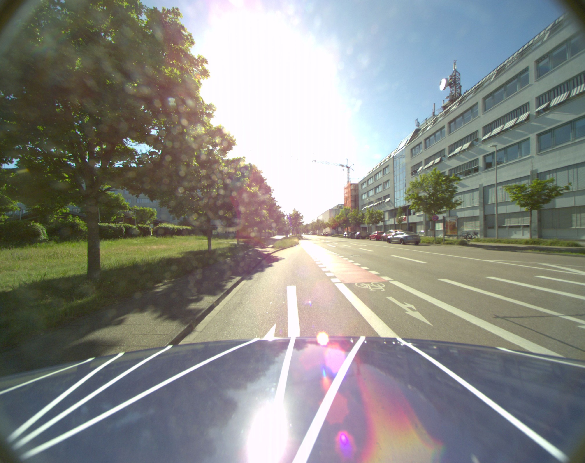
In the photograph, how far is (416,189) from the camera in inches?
917

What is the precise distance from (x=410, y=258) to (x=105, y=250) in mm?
23408

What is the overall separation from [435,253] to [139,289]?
15704mm

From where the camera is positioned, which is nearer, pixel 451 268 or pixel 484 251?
pixel 451 268

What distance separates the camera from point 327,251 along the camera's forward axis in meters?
16.7

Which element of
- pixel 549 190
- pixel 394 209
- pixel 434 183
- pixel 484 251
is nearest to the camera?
pixel 484 251

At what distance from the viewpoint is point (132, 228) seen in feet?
88.0

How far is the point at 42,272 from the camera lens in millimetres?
8798

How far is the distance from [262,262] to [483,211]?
2867cm

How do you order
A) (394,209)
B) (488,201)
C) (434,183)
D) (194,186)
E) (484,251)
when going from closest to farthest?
(194,186) < (484,251) < (434,183) < (488,201) < (394,209)

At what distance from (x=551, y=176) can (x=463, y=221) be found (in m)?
10.5

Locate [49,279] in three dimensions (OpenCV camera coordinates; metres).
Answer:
(-8.37, 1.56, 7.04)

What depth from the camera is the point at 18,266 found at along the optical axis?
9.21 meters

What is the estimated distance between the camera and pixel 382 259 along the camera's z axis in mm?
11465

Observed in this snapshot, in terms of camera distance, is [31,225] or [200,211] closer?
[200,211]

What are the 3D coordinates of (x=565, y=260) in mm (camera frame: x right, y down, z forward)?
(13717, 1322, 10373)

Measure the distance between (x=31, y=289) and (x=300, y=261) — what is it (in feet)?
32.8

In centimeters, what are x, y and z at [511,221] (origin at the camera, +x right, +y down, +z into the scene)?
(2366, -135, 2227)

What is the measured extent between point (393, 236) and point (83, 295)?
26.0m

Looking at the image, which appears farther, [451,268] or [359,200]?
[359,200]

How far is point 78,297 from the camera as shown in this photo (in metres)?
4.81

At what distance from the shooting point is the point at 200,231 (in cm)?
4696

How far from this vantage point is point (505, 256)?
11857 millimetres
